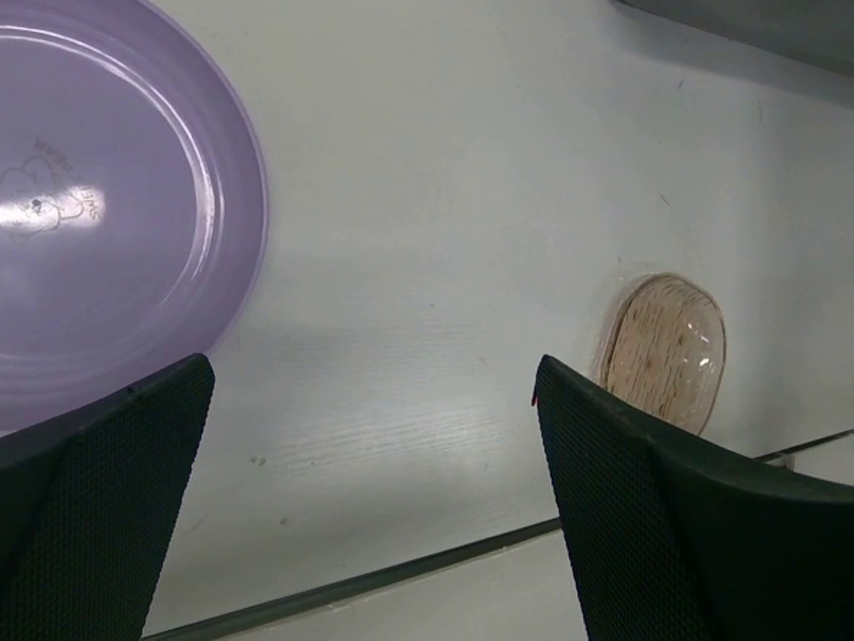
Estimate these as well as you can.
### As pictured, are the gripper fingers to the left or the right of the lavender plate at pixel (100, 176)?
Right

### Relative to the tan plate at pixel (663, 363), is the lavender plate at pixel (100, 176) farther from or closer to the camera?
Closer

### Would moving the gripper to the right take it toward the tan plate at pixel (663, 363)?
Yes

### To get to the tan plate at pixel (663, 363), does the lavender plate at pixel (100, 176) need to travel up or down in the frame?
Down

